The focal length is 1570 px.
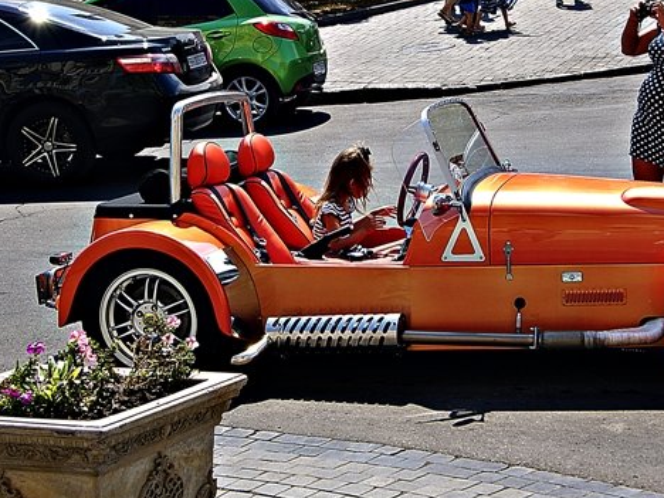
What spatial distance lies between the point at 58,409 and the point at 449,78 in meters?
13.8

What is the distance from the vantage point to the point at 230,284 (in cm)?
748

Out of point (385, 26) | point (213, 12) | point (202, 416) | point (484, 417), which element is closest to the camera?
point (202, 416)

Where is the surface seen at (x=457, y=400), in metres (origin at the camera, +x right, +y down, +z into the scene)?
(0.57, 0.69, 7.12)

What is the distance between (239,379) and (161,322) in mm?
680

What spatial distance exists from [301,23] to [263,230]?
8704mm

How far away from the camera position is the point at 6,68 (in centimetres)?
1305

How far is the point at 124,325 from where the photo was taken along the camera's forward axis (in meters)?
7.58

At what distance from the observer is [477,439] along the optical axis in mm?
6530

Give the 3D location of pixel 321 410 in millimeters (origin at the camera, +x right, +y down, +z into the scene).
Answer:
(-47, 730, 7129)

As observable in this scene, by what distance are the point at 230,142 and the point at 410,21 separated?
8.87 metres

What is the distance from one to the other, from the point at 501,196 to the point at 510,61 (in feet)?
41.1

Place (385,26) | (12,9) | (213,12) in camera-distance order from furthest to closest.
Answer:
1. (385,26)
2. (213,12)
3. (12,9)

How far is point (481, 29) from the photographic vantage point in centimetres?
2189

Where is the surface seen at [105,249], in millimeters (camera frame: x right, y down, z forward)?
(-1069, -1, 7508)

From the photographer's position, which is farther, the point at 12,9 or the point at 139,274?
the point at 12,9

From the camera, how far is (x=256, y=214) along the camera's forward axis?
7.71m

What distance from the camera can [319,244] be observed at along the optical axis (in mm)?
7690

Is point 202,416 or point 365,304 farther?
point 365,304

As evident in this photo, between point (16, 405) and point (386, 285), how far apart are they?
251cm

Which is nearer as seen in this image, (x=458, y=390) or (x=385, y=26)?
(x=458, y=390)

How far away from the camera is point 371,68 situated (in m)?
19.3

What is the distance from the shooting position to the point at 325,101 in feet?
58.6
